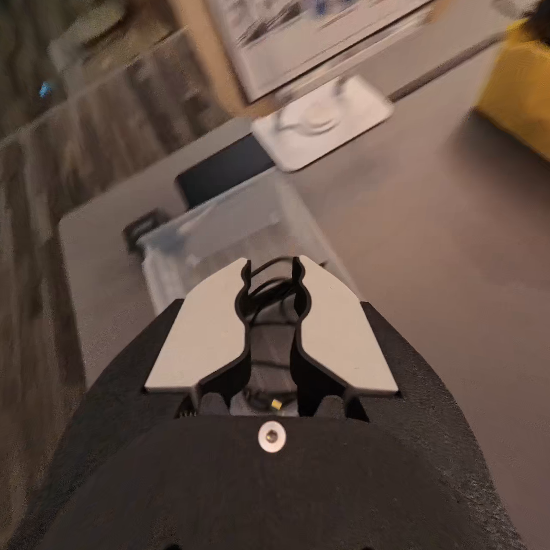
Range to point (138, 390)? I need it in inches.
About 2.4in
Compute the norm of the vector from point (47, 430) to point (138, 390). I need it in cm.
About 167.8cm
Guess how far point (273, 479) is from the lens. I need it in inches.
About 1.7in
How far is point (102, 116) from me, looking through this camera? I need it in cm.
About 181.4cm
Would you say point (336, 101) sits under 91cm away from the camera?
Yep
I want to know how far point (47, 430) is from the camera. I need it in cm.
About 112.7cm
